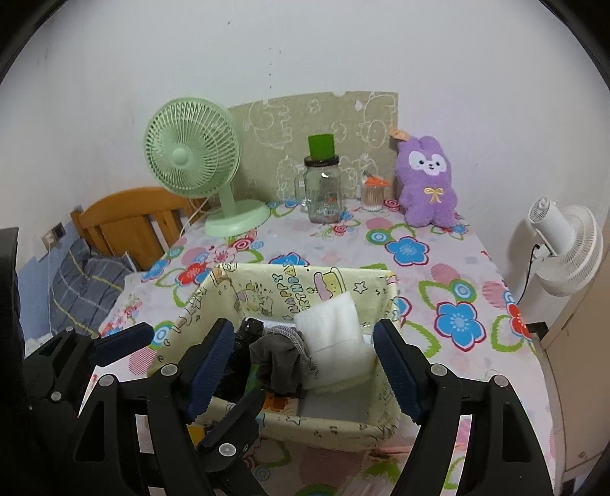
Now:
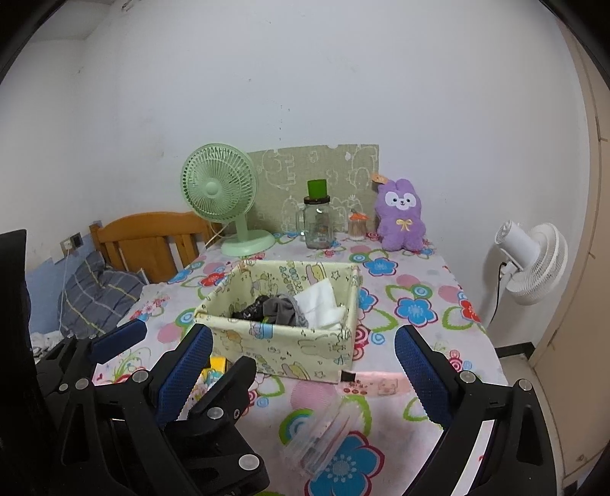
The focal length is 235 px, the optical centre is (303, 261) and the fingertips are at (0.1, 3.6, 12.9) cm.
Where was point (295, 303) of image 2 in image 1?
[298, 340]
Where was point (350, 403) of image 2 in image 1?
[380, 477]
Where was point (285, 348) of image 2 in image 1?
[288, 433]
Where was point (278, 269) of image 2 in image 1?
[272, 278]
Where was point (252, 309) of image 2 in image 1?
[236, 343]
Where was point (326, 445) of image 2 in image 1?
out of view
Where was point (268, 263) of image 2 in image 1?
[255, 269]
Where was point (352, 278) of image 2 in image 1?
[386, 293]
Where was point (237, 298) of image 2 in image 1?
[215, 318]
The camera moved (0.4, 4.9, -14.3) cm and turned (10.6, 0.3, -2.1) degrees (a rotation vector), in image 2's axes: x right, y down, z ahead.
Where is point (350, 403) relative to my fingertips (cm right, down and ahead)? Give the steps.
Same point in image 1: (380, 477)
Lens distortion: too large to triangulate
Depth ~ 23.2 cm
Right of the camera ~ 5.5 cm
Down from the camera ~ 16.4 cm
From the fingertips = (right, down, depth) - fingertips = (5.5, 16.4, 23.2) - (0.1, 3.6, 12.9) = (5.4, 12.8, 10.3) cm
Between the fingers? no
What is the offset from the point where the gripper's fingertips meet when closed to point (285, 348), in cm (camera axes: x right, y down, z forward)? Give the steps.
Same point in image 1: (288, 433)
Lens distortion: too large to triangulate
Depth ~ 25.4 cm
Right of the camera ~ -2.0 cm
Down from the camera ~ 9.9 cm
From the fingertips = (right, down, depth) - fingertips = (-2.0, 9.9, 25.4) - (0.1, 3.6, 12.9) = (-2.1, 6.3, 12.5) cm
Between the fingers? no
